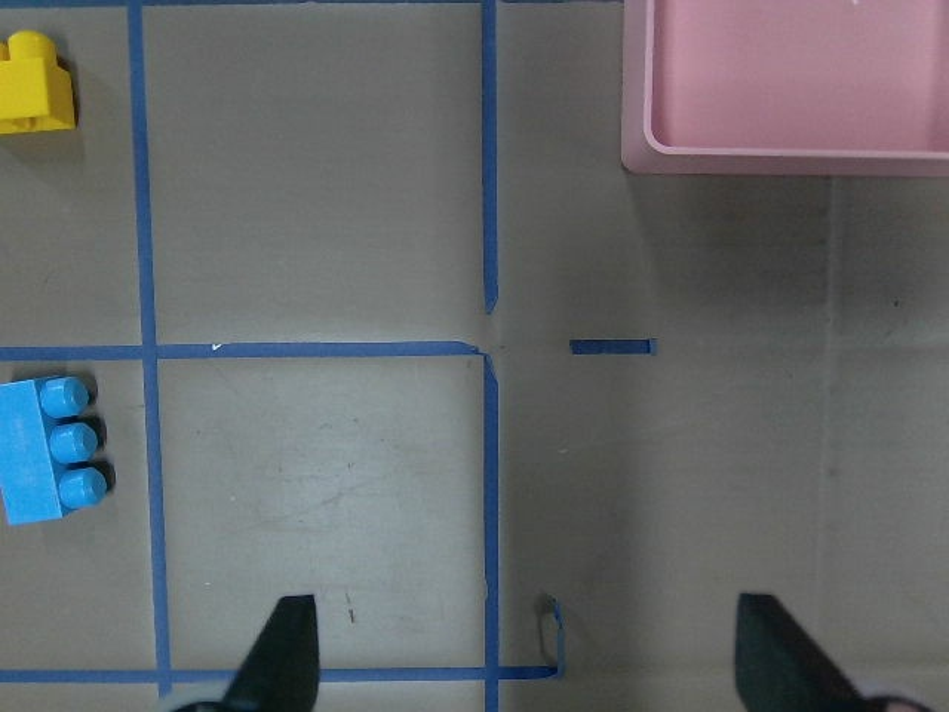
How far off is the blue block seen at (48, 478) from whoever took this picture, in mm? Answer: 459
Looking at the gripper, is the blue block seen at (48, 478) off to its left or its right? Answer: left
